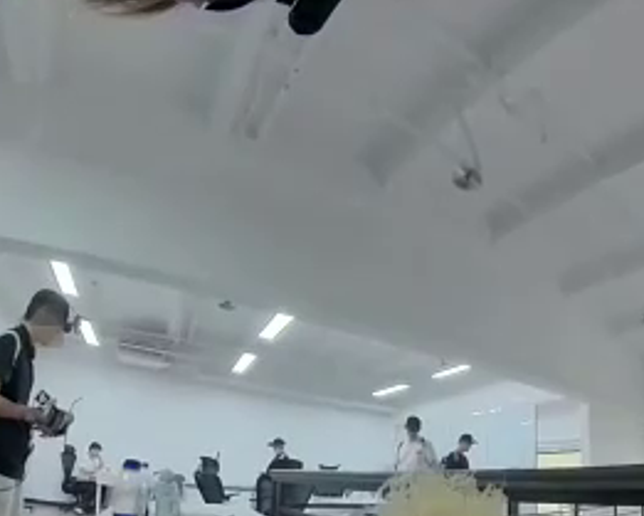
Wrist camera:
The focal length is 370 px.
the spot at column 284, row 124 ↔ the spot at column 210, row 366 distance (meters) = 4.7
the spot at column 613, row 196 range from camera (meters) = 3.2
camera depth of the spot at column 302, row 75 (meters) = 3.0
nearest to cam (the spot at column 462, row 317|the spot at column 210, row 366) = spot at column 462, row 317
further back: the spot at column 203, row 117 or the spot at column 99, row 425 = spot at column 99, row 425
line length the spot at column 203, row 117 to the spot at column 613, row 196 (meters) = 3.8
camera depth of the spot at column 284, row 124 (meters) = 3.4
Euclidean the spot at column 99, row 425–the spot at column 302, row 75 (meters) = 5.8
